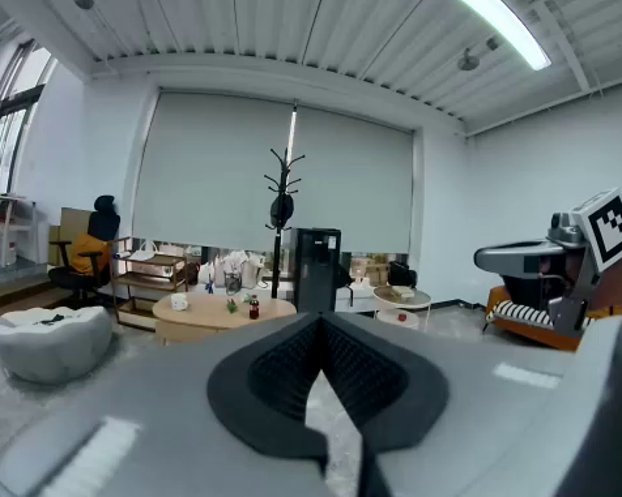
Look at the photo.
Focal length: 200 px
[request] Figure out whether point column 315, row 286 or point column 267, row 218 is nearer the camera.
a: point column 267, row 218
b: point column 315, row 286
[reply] b
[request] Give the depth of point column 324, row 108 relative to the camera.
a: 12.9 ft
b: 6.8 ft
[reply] b
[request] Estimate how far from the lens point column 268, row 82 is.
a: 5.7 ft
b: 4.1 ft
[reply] a
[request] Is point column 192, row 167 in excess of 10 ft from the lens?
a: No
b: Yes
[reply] a
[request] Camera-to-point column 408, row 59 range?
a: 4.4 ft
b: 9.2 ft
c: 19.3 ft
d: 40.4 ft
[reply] a
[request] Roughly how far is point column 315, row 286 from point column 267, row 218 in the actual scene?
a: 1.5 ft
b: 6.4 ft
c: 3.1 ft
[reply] c
